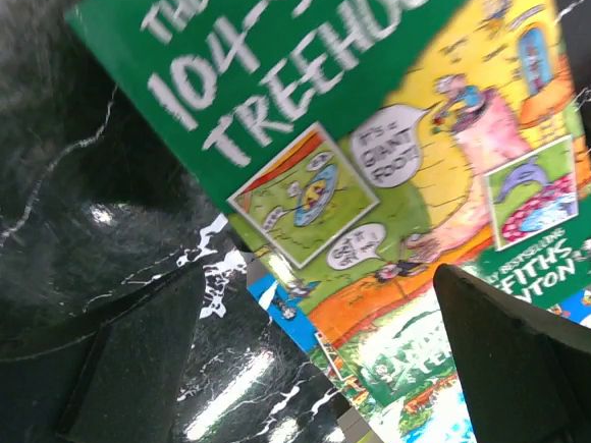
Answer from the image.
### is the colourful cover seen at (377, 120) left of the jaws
No

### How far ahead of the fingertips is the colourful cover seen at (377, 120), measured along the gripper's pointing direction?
26 mm

